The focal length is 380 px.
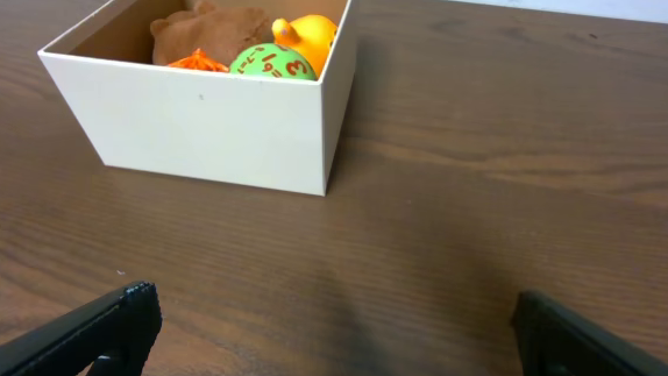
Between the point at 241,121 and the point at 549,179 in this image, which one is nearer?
the point at 241,121

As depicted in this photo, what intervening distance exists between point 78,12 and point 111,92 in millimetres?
371

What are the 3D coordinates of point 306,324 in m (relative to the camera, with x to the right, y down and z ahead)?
(-0.016, 0.081, 0.225)

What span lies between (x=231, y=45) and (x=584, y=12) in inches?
19.50

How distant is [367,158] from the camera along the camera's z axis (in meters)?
0.318

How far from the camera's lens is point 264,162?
0.887ft

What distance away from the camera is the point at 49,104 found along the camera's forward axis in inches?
14.40

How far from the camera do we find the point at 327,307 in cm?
23.2

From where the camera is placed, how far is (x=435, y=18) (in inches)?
19.66

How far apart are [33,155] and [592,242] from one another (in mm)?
446

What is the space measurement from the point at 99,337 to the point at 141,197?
0.238m

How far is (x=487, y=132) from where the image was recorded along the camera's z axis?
34.3cm

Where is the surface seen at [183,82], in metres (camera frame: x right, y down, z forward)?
(-0.091, -0.064, 0.225)

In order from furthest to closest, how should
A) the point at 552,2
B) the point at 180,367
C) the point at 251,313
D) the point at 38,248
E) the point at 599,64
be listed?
the point at 552,2
the point at 599,64
the point at 38,248
the point at 251,313
the point at 180,367

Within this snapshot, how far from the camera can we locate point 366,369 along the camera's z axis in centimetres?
20.9

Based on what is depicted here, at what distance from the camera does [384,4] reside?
0.529 meters

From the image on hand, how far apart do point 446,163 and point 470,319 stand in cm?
13.3

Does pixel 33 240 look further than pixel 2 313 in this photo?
Yes

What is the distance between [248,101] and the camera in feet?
0.749

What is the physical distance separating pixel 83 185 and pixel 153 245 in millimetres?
92

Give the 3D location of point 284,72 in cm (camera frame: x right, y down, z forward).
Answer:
(-3.1, -7.3, 23.7)

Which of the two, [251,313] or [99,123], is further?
[99,123]

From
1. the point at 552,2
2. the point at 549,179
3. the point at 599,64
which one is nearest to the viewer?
the point at 549,179
